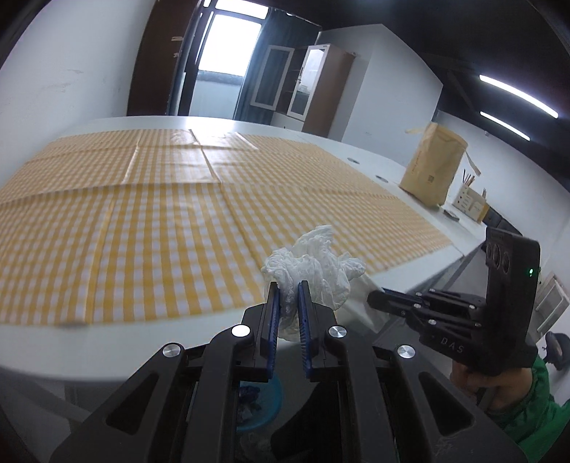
Is the yellow checked cloth near (x=139, y=220) less than 390 mm out from the lens?
Answer:
yes
From where this photo was taken, how far away is the crumpled tissue near (x=314, y=268)?
Answer:
144 mm
From where this photo was taken, how far away is pixel (x=232, y=201)?
Answer:
348 mm
Pixel (x=211, y=66) vs pixel (x=134, y=285): is the first one nearer the camera?
Answer:
no
For pixel (x=162, y=388) and pixel (x=368, y=101), which is farther from the camera?
Answer:
pixel (x=368, y=101)
Taking depth into account, what's the distance between the crumpled tissue near (x=314, y=268) and the yellow checked cloth near (x=139, y=220)?
Answer:
235 mm
